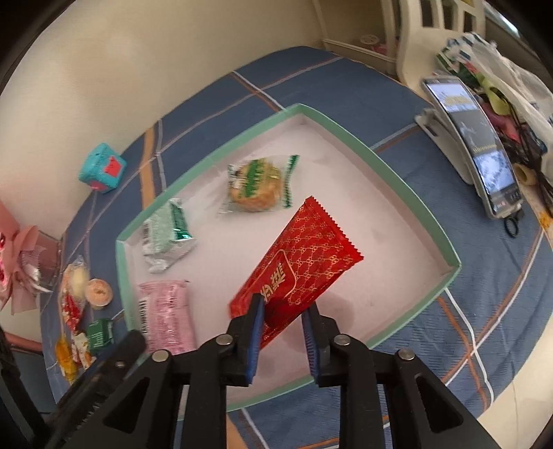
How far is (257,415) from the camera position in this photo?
13.7cm

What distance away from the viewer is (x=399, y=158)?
0.590 feet

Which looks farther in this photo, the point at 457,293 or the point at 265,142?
the point at 265,142

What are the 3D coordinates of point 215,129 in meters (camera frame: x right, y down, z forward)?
(-0.095, -0.168, 0.271)

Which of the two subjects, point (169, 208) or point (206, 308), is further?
point (169, 208)

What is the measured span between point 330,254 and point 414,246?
3.88 inches

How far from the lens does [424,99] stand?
0.197 m

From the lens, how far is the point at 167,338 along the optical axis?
0.485ft

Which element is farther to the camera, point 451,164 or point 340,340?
point 451,164

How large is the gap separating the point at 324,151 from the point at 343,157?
0.070 feet

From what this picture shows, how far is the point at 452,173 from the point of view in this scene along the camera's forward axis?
0.516 feet

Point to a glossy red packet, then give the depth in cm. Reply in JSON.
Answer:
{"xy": [301, 266], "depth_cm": 11.0}

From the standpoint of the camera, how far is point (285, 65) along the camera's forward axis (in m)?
0.303

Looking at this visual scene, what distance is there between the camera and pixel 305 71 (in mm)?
279

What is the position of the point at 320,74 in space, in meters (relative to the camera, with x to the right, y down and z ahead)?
(0.066, -0.279, 0.264)

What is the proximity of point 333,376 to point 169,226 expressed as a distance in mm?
197

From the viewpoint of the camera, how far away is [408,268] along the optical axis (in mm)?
144

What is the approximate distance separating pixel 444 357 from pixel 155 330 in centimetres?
24.1
